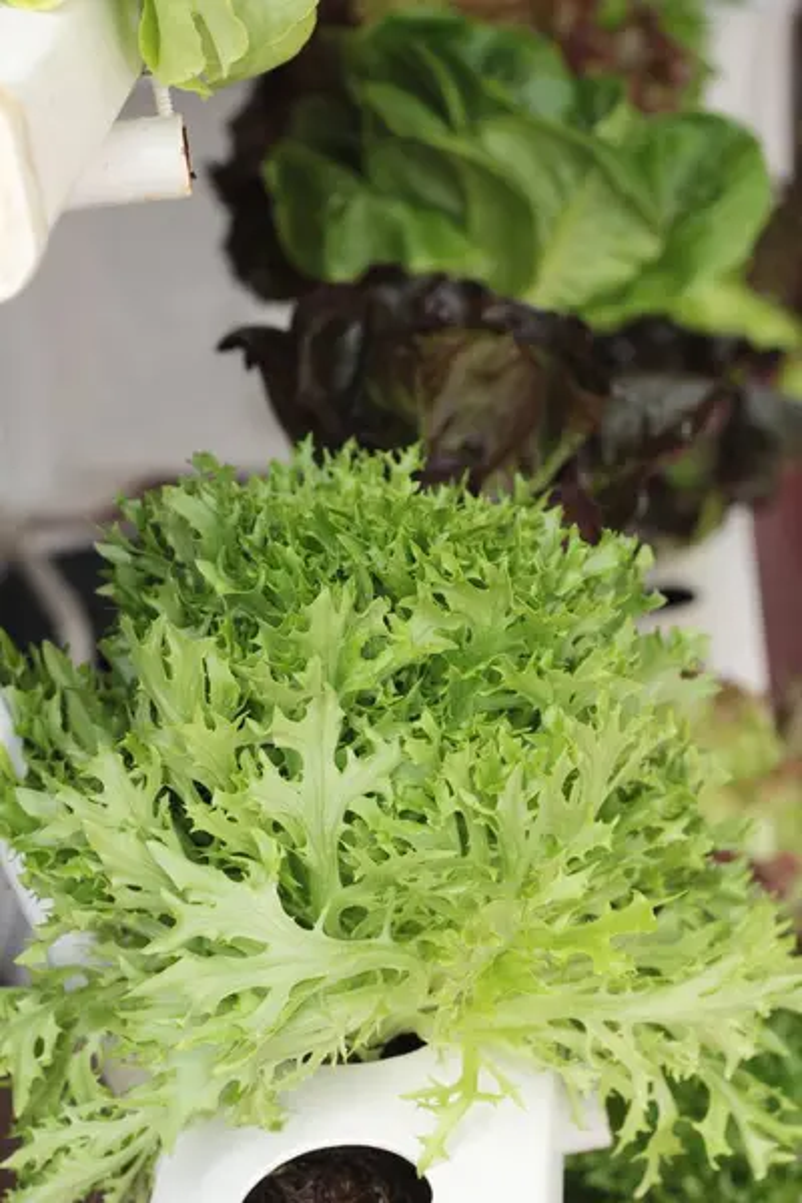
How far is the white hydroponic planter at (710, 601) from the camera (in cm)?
132.9
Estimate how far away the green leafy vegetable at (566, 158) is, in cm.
118.0
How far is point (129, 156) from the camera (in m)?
0.874
